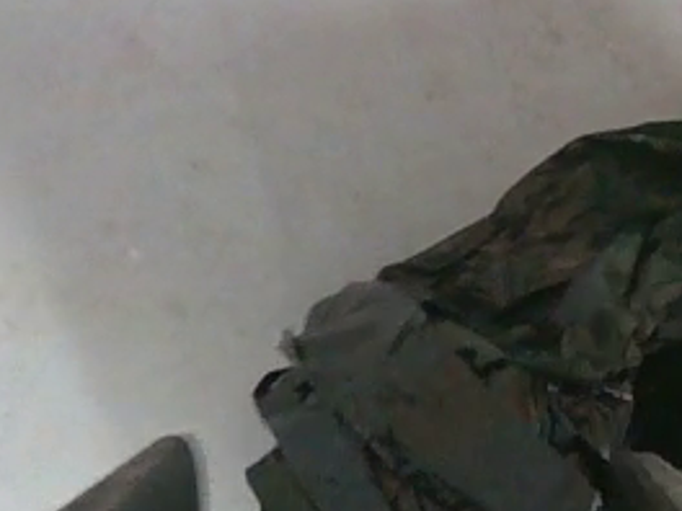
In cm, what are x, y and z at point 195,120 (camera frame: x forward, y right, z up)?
(22.2, -2.8, 2.6)

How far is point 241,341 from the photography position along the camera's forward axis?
0.731 feet

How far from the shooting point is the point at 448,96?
244mm

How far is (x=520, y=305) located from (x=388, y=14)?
0.297ft

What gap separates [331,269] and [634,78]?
0.298 feet

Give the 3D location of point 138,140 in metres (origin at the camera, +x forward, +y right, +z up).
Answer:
(0.217, -0.038, 0.021)

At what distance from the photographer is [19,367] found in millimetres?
206

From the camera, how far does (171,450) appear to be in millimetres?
145

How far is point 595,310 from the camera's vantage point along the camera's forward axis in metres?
0.17

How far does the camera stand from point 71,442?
20.9 cm

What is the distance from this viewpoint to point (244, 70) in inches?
8.91

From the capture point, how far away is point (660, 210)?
19.6cm

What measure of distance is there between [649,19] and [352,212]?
0.09m

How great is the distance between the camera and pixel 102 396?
21.2 centimetres

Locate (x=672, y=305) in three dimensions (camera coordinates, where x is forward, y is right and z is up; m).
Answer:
(0.187, 0.057, -0.009)
